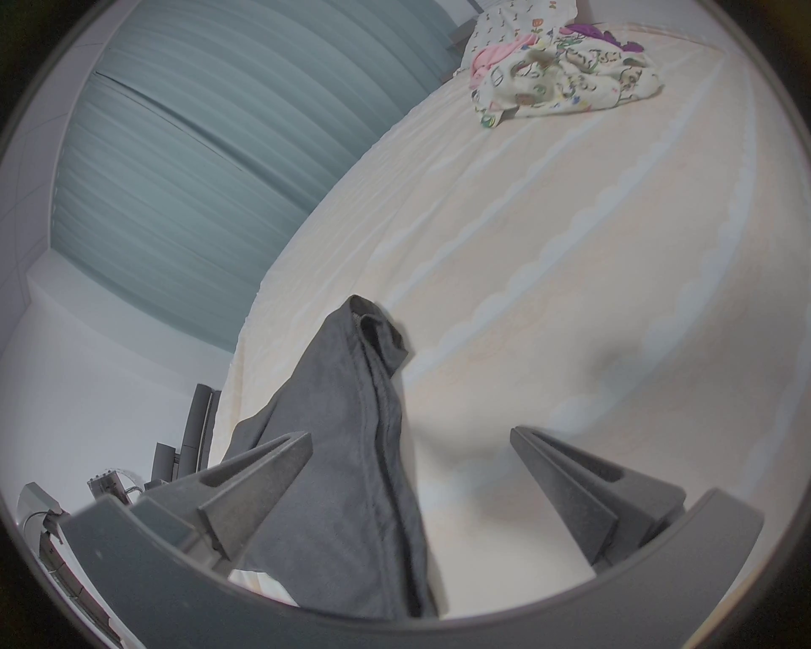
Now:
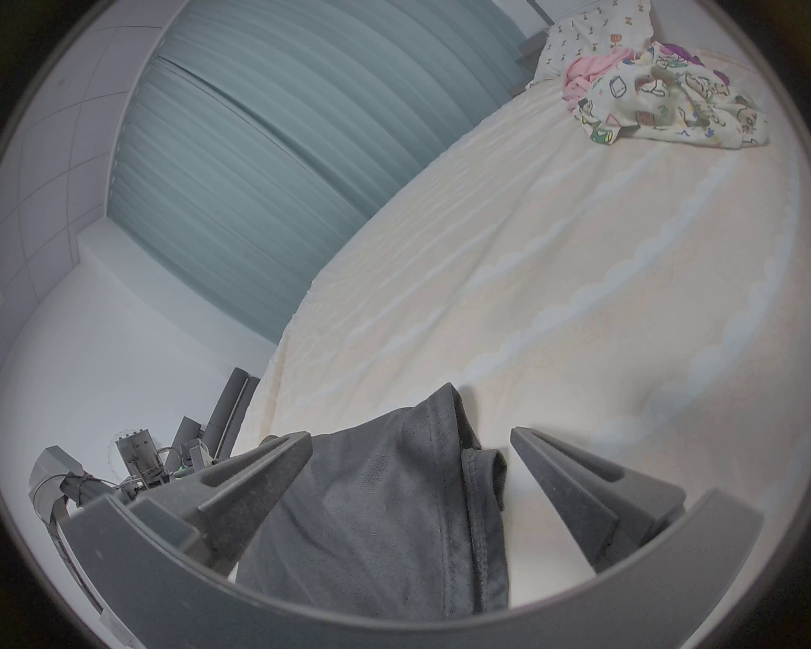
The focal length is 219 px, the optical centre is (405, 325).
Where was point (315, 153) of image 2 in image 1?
[251, 154]
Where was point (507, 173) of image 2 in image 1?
[414, 163]
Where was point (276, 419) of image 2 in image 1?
[242, 410]
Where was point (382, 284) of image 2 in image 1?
[317, 272]
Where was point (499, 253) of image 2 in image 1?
[394, 232]
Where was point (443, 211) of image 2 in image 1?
[365, 202]
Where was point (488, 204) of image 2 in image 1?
[395, 193]
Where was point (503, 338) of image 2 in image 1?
[390, 290]
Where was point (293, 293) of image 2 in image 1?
[243, 298]
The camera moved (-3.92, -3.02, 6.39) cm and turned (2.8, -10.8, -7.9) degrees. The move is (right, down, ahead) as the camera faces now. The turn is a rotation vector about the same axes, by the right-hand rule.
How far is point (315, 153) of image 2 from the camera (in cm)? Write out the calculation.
Same point in image 1: (251, 154)
Lens distortion: too large to triangulate
Depth ≈ 109.0 cm
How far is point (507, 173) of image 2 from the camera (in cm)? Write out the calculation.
Same point in image 1: (414, 163)
Lens distortion: too large to triangulate
Depth ≈ 28.0 cm
